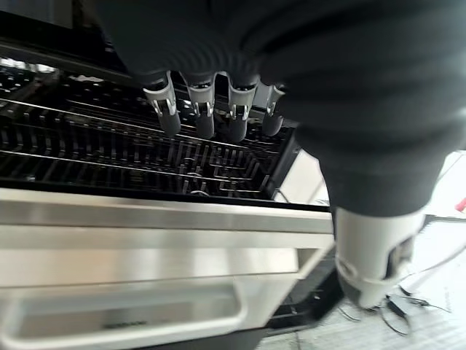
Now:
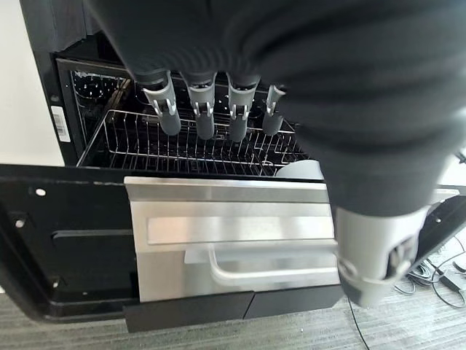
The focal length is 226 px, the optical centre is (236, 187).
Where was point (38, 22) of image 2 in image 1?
out of view
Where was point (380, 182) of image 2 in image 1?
on the gripper
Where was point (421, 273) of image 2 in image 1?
hidden
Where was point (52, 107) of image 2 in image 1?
out of view
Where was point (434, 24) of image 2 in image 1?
on the gripper
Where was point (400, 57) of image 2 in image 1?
on the gripper
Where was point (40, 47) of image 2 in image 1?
out of view
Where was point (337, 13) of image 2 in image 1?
on the gripper
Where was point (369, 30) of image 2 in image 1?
on the gripper
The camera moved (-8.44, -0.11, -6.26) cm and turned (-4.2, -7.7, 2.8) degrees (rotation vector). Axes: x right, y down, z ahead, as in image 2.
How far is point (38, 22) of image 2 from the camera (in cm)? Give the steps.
Same point in image 1: out of view, so can't triangulate
Depth by eye ≈ 28.1 cm
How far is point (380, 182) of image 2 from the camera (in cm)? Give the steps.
Same point in image 1: it moves with the camera, so can't triangulate
Depth by eye ≈ 6.5 cm
